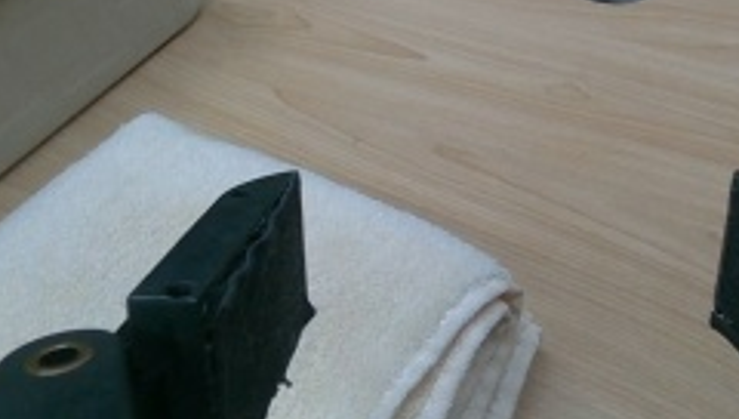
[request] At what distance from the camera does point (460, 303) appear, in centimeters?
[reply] 17.3
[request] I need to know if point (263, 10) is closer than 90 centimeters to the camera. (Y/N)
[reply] Y
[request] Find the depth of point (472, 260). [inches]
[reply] 7.2
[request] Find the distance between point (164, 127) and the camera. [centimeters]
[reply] 23.6
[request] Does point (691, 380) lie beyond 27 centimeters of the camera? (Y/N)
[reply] N
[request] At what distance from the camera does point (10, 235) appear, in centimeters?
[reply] 20.9
